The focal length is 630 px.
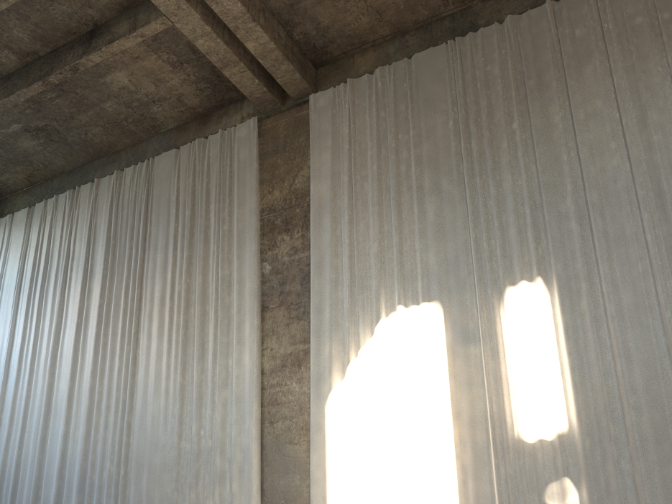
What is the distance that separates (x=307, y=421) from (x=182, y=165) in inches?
229

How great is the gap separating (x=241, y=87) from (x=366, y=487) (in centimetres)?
708

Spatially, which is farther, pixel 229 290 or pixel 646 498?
pixel 229 290

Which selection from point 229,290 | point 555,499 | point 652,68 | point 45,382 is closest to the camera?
point 555,499

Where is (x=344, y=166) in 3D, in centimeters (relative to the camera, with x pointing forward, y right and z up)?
(1036, 14, 135)

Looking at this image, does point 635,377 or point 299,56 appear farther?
point 299,56

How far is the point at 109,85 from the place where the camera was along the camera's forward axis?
475 inches

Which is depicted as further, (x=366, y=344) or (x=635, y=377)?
(x=366, y=344)

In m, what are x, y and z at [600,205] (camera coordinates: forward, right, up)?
(8.09, 3.34, 0.58)

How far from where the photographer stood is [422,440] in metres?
7.97

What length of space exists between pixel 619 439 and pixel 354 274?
14.2 ft

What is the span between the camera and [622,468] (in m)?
6.76

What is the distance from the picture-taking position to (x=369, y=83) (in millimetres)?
10828

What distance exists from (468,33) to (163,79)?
545cm

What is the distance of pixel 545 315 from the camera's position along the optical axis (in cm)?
783

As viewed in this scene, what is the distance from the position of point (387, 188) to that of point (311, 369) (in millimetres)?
3010

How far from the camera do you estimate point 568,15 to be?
9.47m

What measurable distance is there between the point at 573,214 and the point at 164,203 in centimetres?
747

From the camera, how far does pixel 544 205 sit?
333 inches

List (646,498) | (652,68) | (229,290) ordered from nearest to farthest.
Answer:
(646,498), (652,68), (229,290)

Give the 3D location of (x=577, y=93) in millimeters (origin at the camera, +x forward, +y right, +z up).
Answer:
(8878, 3265, 2123)

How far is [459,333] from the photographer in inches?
327

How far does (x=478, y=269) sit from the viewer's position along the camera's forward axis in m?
8.51
